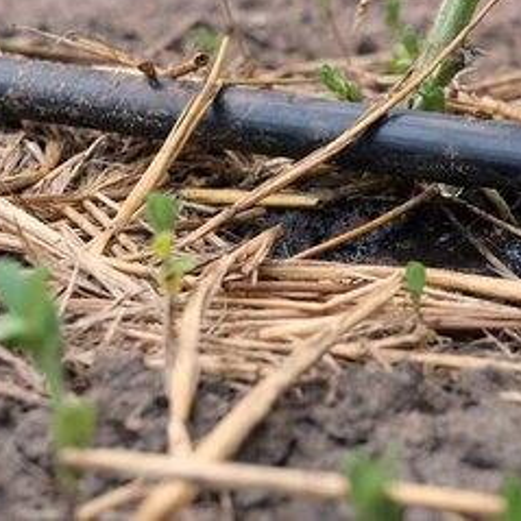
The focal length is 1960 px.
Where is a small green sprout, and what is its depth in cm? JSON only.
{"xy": [44, 354], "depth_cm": 40.9}
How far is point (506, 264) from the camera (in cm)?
51.6
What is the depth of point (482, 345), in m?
0.478
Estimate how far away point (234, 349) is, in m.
0.466
